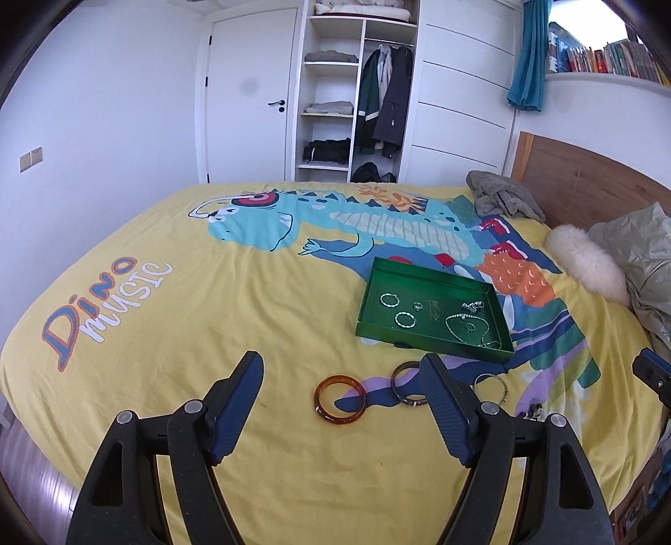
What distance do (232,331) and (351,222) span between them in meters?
0.528

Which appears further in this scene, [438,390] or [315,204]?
[315,204]

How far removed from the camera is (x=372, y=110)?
4.614 feet

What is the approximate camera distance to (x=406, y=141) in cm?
142.0

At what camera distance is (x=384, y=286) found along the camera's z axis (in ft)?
1.827

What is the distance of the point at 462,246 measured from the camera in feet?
2.463

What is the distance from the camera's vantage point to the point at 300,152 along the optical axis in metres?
1.632

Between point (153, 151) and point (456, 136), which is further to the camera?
point (153, 151)

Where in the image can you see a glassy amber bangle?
(340, 398)

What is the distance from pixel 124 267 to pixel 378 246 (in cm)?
72.3

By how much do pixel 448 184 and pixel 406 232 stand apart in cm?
108.6

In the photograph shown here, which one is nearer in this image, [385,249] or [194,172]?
[385,249]

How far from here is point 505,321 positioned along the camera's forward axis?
17.72 inches

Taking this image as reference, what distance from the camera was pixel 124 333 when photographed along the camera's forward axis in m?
0.359

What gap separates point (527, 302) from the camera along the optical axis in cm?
51.0

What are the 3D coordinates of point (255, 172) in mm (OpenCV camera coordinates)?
(-806, -1055, 2155)

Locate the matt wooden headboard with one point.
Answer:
(587,185)

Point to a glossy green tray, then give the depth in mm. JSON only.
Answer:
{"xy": [432, 275], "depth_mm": 578}

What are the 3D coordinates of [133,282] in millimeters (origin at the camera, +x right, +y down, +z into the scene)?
(-509, -8, 480)

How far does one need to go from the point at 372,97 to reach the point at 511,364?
168.3cm
